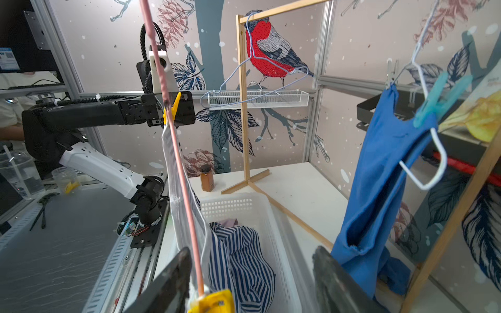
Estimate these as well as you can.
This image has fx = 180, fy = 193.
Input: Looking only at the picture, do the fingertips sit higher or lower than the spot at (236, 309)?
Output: higher
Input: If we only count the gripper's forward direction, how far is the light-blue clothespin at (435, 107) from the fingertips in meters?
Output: 0.125
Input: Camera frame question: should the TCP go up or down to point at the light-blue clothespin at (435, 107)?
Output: up
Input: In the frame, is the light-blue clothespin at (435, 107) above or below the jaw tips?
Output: above
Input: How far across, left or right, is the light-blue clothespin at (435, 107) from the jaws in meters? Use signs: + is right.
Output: 0.193
